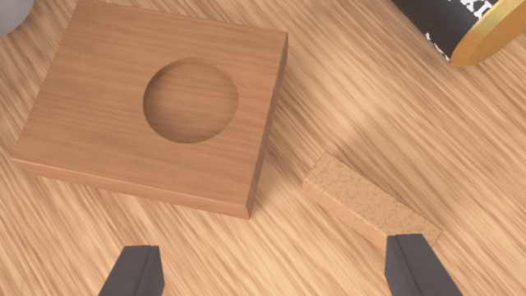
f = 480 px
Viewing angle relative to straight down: 22 degrees
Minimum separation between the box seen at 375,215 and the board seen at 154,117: 18 millimetres
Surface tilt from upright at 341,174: 90 degrees
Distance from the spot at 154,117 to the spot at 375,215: 95 millimetres
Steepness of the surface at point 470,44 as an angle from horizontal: 83 degrees
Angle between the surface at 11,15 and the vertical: 0 degrees
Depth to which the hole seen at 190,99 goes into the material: 5 millimetres
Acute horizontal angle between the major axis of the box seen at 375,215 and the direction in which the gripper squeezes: 40 degrees
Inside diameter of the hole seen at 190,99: 39 millimetres
